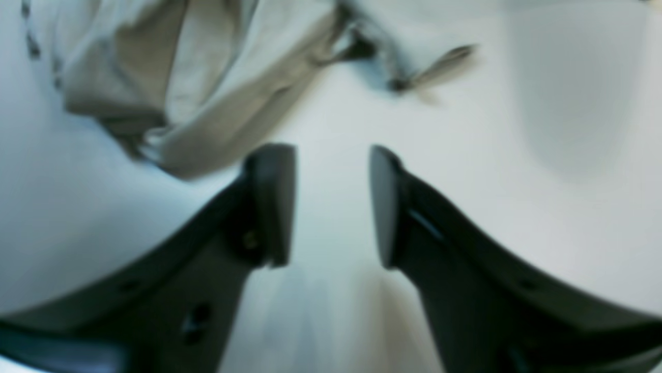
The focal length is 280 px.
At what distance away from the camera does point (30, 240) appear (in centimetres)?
17.6

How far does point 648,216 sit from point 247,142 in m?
0.272

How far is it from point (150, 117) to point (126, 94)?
0.062ft

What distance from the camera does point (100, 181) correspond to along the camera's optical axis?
7.49 inches

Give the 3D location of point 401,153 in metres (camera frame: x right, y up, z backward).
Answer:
(0.048, 0.023, -0.195)

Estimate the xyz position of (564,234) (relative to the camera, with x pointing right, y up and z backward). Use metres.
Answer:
(0.148, -0.030, -0.178)

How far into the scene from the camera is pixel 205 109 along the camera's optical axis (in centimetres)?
18.4

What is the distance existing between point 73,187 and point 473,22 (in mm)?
319

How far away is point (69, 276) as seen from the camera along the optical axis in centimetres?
16.9

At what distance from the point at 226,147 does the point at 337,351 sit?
148mm

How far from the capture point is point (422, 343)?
0.522ft

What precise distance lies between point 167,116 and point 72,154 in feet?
0.245

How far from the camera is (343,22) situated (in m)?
0.220

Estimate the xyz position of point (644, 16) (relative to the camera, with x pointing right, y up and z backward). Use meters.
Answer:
(0.267, 0.145, -0.234)

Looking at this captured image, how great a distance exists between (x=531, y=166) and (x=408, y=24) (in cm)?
14.2

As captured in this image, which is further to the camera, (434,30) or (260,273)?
(434,30)

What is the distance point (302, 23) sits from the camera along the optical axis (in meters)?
0.209

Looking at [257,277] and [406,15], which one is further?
[406,15]

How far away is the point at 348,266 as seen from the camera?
0.173m

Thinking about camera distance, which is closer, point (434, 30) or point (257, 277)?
point (257, 277)

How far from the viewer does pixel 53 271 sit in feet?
0.559
